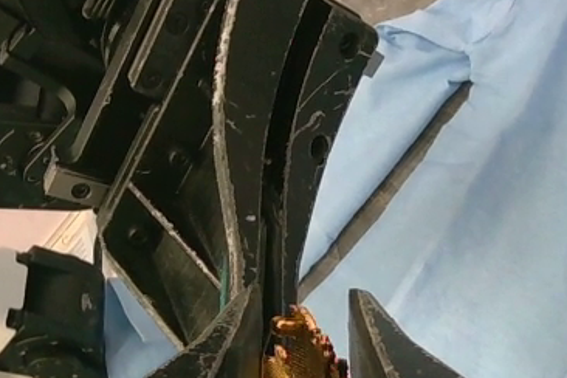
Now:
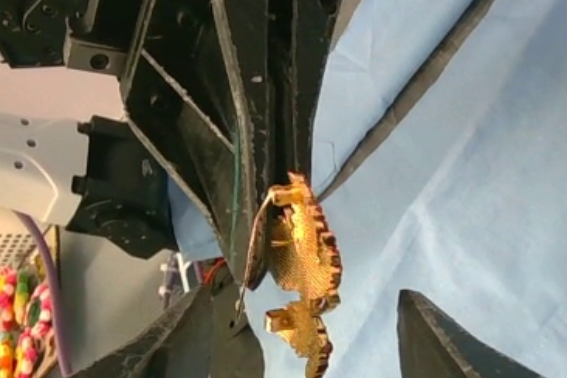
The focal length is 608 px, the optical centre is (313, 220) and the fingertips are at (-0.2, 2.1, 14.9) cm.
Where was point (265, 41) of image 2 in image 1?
[260, 183]
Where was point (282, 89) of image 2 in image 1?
[273, 229]
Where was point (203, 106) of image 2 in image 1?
[189, 241]
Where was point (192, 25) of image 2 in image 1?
[183, 164]
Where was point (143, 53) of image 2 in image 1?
[129, 186]
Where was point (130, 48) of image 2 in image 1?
[115, 181]
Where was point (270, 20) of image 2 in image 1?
[265, 165]
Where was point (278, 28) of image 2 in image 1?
[270, 173]
